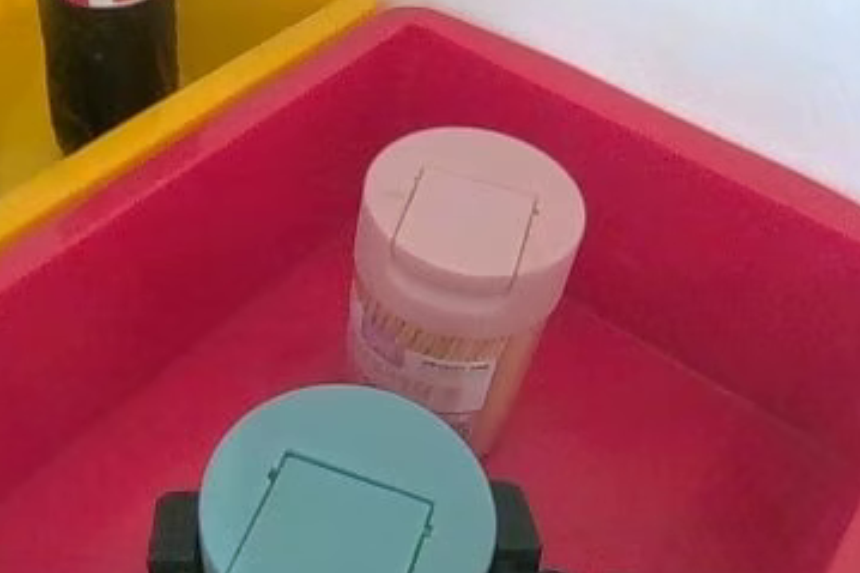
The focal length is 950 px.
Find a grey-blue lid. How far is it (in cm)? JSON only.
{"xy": [343, 504], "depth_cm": 15.2}
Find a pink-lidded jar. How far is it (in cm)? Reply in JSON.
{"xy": [473, 219], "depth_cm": 20.4}
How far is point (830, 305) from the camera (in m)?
0.239
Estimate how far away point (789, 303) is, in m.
0.247
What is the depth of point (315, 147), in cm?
27.1
